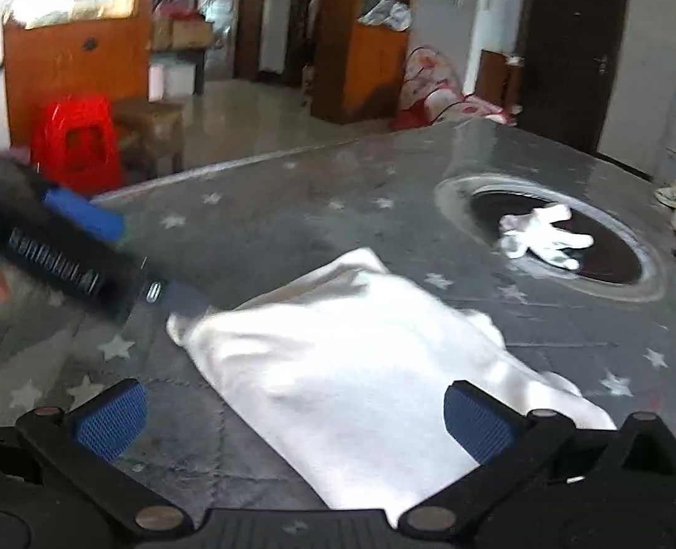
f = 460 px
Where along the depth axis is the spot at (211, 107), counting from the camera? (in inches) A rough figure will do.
About 138 inches from the camera.
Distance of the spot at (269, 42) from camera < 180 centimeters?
No.
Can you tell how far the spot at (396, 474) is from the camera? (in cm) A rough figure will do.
The spot at (396, 474) sits about 19 centimeters away.
